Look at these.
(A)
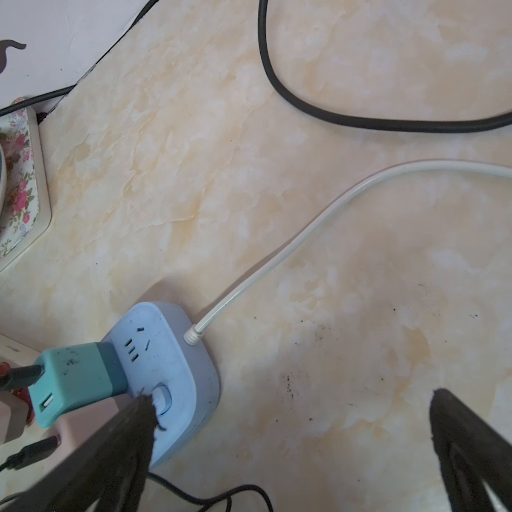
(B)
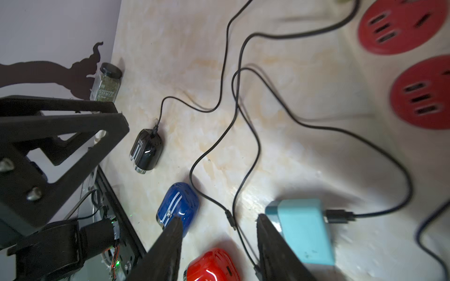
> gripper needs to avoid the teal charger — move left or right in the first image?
Right.
